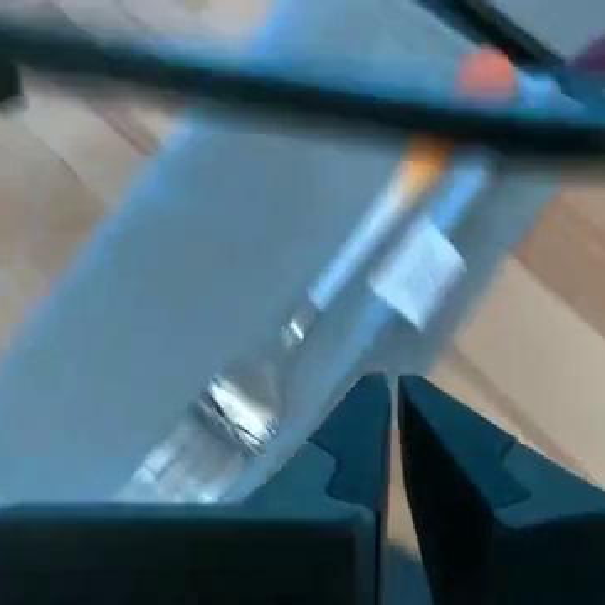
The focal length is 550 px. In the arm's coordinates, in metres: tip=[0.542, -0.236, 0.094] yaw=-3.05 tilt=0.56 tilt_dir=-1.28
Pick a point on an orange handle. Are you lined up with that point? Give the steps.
Orange handle: at (424, 165)
Where the gripper would land: (409, 408)
Gap right in the picture ≈ 0.007 m
Gap up in the picture ≈ 0.089 m
Picture right, in the arm's axes = (cos(yaw), sin(yaw)) = (cos(-3.05), sin(-3.05)) = (-0.996, -0.091)
Picture up, in the arm's axes = (-sin(yaw), cos(yaw)) = (0.091, -0.996)
Move = gap right × picture right + gap up × picture up = 0.007 × (-0.996, -0.091) + 0.089 × (0.091, -0.996) = (0.001, -0.089) m
Goal = tip + move = (0.542, -0.236) + (0.001, -0.089) = (0.543, -0.325) m
Length of the move = √(0.001² + (-0.089)²) = 0.089 m
Lined up (within 0.02 m)? 0.089 ≥ 0.02, so no
